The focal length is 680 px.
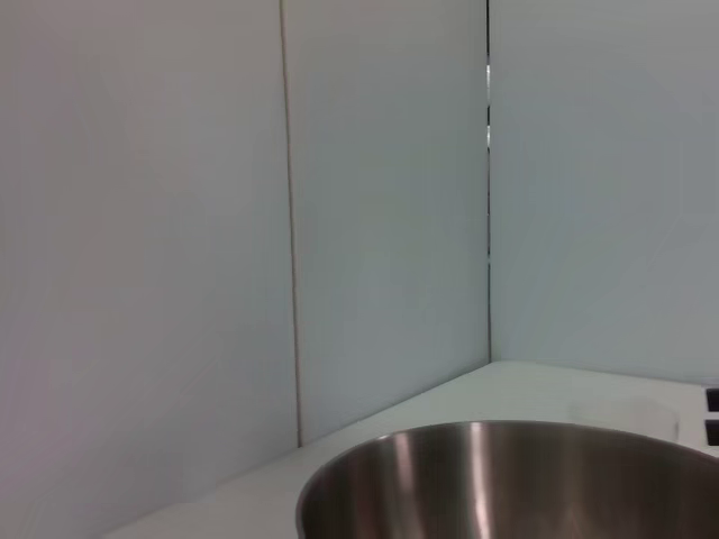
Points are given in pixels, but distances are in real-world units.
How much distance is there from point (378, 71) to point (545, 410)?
39.5 cm

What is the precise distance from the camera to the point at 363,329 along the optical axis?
70.3 centimetres

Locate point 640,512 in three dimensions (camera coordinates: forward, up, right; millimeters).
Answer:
(377, -131, 158)

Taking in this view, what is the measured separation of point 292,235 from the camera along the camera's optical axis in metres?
0.614

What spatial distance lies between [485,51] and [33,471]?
2.395 ft

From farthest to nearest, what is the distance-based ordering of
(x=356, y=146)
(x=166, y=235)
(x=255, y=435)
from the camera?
(x=356, y=146) → (x=255, y=435) → (x=166, y=235)

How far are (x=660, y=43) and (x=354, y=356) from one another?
500 millimetres

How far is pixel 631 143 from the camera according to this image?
0.814 m

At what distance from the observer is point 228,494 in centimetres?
53.5

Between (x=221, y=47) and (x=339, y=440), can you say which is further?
(x=339, y=440)

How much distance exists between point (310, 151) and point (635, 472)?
386 mm

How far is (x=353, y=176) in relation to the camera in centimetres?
68.3

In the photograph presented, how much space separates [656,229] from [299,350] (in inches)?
18.17

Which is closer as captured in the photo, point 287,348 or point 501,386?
point 287,348

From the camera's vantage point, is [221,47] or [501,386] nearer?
[221,47]

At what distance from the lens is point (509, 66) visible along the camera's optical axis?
891 mm

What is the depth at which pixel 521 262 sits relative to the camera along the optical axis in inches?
35.79

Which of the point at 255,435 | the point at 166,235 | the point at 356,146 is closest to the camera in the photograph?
the point at 166,235

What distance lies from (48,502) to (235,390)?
0.165 metres

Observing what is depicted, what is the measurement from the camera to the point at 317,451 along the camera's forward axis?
0.619 meters

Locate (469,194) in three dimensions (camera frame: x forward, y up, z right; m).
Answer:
(0.880, 0.100, 0.151)

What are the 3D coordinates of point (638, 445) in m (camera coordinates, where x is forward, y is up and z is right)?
(0.387, -0.097, 0.160)

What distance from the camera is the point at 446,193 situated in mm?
834
